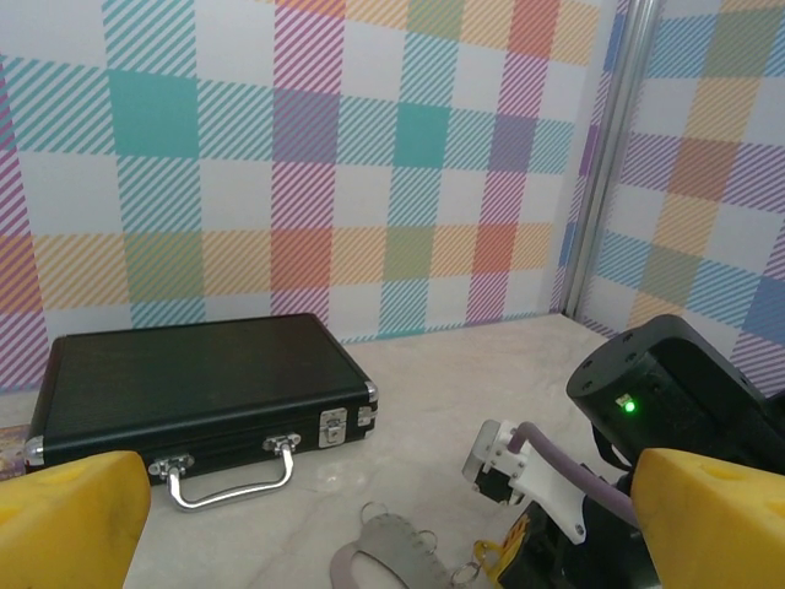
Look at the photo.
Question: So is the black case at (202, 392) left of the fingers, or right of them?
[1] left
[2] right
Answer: [1] left

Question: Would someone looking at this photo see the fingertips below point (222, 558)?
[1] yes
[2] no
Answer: [2] no

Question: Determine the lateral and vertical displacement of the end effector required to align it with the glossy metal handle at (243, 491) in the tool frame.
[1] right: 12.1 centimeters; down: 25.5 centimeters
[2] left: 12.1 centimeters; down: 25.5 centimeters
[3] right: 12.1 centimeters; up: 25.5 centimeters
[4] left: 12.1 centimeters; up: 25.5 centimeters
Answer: [2] left: 12.1 centimeters; down: 25.5 centimeters

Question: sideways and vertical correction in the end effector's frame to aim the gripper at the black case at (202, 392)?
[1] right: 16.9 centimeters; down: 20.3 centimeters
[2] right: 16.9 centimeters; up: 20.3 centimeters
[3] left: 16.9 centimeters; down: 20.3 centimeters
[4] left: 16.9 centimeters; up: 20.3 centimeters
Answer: [3] left: 16.9 centimeters; down: 20.3 centimeters

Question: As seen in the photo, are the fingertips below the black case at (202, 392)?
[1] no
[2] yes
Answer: [2] yes

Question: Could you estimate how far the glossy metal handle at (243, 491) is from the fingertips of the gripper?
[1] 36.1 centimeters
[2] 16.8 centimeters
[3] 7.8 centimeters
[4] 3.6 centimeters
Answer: [1] 36.1 centimeters

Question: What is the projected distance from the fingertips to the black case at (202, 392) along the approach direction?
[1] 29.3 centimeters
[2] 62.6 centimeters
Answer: [1] 29.3 centimeters

